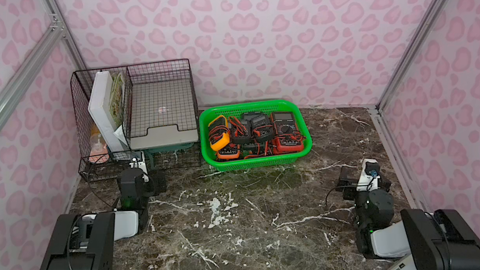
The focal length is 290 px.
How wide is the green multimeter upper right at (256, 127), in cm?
11.1
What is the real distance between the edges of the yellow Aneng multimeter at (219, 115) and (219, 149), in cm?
14.7
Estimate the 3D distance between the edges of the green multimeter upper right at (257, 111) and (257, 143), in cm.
13.3
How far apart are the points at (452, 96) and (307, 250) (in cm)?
64.9
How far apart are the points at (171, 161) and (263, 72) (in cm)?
48.7
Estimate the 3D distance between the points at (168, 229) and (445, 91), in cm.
97.3
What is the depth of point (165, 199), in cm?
97.4
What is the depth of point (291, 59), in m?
1.097
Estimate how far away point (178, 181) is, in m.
1.017
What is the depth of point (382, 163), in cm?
105.7
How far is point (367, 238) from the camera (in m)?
0.705
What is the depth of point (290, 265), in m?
0.835
